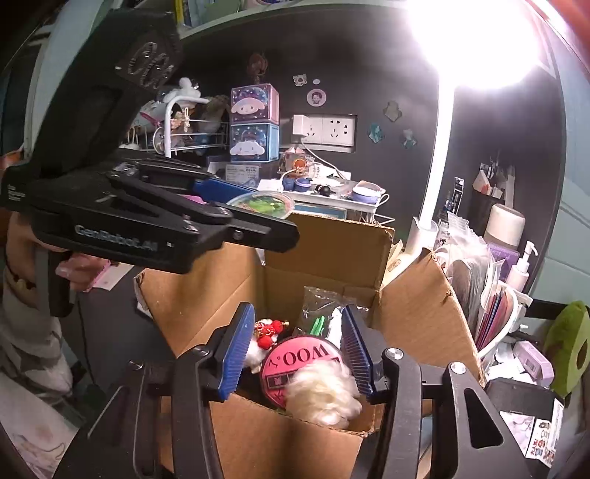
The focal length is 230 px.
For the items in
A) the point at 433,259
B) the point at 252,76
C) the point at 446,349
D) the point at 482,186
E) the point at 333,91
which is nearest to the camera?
the point at 446,349

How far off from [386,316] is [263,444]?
0.461ft

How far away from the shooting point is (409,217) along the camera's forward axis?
0.519 meters

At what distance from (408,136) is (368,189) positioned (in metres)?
0.212

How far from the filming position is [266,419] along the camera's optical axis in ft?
0.336

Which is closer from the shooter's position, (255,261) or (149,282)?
(149,282)

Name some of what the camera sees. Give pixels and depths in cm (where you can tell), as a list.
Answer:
- green cup (263, 203): 14.4 cm
- box (332, 250): 22.1 cm
- red-pompom plush (264, 340): 19.1 cm
- white flower (325, 397)

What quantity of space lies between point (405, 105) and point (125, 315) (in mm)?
729

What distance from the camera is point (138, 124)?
1.200ft

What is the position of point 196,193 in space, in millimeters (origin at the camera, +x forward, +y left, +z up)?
(147, 70, 41)

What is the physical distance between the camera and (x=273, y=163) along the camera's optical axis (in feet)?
1.524

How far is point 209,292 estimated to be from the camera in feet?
0.582

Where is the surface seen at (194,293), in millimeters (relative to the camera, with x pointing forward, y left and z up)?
(160, 77, -32)

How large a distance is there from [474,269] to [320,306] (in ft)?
0.493

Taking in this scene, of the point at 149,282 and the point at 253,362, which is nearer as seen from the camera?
the point at 149,282

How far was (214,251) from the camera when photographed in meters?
0.178

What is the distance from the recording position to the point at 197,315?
0.165 metres

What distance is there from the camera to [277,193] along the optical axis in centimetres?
15.4
